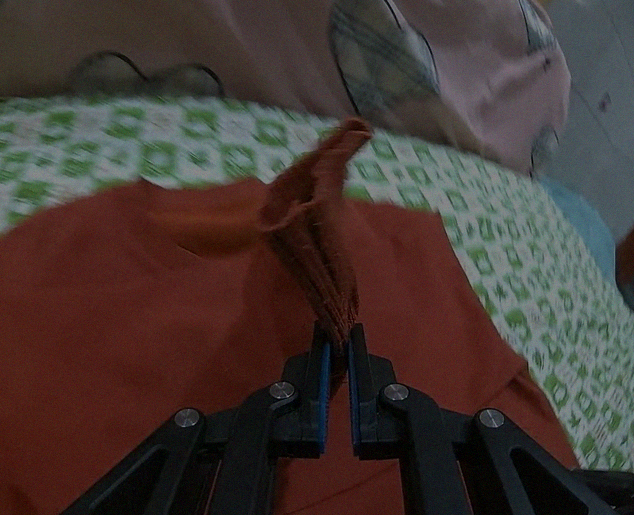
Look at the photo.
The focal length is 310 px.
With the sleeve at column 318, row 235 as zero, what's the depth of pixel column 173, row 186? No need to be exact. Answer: ~12 centimetres
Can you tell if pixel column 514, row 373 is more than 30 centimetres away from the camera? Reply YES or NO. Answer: NO
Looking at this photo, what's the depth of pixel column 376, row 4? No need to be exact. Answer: ~29 centimetres
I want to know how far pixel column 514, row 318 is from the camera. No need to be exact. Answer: ~29 centimetres
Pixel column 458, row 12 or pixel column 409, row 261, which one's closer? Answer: pixel column 409, row 261
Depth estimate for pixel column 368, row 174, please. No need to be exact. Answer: ~35 centimetres
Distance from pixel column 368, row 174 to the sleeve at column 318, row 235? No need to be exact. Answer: ~27 centimetres
